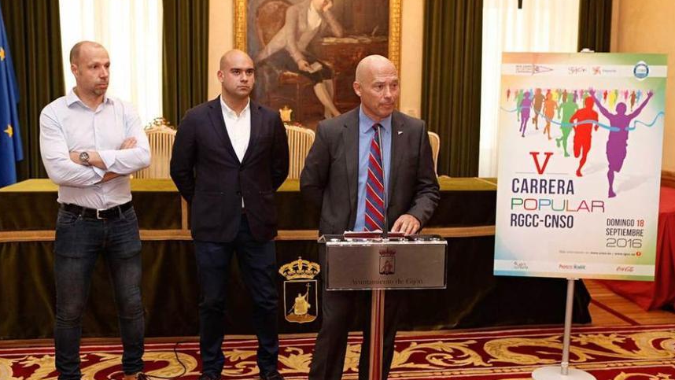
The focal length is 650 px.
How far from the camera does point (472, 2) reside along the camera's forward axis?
683 centimetres

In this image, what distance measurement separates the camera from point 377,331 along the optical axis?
6.95 ft

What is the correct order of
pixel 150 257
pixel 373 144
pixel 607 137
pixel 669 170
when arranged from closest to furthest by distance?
1. pixel 373 144
2. pixel 607 137
3. pixel 150 257
4. pixel 669 170

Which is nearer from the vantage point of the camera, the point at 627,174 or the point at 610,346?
the point at 627,174

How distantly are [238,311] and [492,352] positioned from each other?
1.51m

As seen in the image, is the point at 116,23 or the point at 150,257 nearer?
the point at 150,257

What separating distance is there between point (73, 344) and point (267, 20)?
4.45 m

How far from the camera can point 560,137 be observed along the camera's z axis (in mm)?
3252

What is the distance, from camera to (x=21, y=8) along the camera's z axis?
6.24 meters

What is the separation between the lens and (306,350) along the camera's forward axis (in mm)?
3746

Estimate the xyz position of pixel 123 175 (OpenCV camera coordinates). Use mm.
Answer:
(-963, -64, 2927)

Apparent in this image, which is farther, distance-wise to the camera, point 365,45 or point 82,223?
point 365,45

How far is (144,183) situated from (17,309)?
1009mm

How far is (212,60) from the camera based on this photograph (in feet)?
22.1

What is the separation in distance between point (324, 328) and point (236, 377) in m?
0.87

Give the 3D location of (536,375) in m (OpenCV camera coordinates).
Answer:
(1.02, 0.95, 3.33)

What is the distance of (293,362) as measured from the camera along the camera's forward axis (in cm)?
358

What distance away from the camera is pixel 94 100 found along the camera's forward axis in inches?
113

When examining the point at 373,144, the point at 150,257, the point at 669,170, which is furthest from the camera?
the point at 669,170

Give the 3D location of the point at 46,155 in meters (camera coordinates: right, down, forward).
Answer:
(-1.23, -0.15, 2.77)

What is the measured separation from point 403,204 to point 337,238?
804mm

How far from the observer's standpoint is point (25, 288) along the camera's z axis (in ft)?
12.2

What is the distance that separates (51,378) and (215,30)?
424 cm
